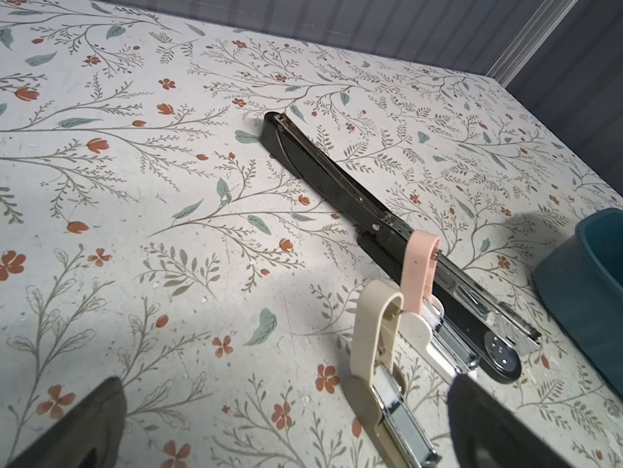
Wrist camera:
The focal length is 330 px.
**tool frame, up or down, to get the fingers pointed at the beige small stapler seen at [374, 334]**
It's down in the gripper's frame.

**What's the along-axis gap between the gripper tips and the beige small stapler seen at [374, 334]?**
64 mm more.

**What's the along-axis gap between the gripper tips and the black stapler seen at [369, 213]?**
184 mm more.

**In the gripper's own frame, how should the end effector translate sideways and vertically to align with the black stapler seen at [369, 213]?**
It's 74 mm to the right and 42 mm down.

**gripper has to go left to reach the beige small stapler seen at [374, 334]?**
No.

